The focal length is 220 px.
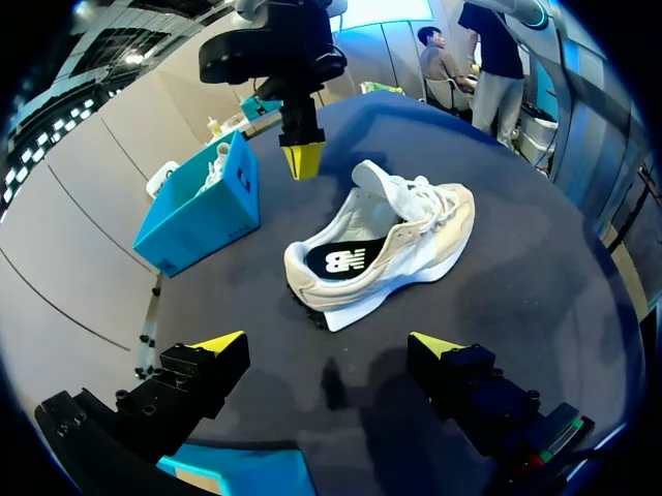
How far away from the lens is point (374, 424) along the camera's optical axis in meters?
0.19

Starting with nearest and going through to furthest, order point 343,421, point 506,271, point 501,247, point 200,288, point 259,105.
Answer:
point 343,421 → point 506,271 → point 501,247 → point 200,288 → point 259,105

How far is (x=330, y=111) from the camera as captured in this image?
768 mm

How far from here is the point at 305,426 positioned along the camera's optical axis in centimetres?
20.9

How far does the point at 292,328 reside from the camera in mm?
296

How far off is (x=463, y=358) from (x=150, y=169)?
271.6cm

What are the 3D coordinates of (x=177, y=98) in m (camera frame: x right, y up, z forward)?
(-1.679, 1.714, 1.515)

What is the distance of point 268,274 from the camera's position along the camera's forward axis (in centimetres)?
36.6

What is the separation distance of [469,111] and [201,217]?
2.26 metres

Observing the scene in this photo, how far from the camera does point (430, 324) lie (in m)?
0.24

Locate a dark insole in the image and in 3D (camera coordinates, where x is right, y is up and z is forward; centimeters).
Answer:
(341, 259), at (1.4, -0.7, 24.2)

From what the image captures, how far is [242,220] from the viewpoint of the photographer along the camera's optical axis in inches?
16.48

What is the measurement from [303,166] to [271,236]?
0.25 meters

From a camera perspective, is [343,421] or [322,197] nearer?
[343,421]

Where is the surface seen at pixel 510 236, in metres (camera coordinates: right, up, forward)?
(0.289, 0.027, 0.259)

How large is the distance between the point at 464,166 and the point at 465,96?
1692mm

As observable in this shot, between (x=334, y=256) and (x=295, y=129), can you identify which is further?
(x=334, y=256)

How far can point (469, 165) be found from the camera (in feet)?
1.21
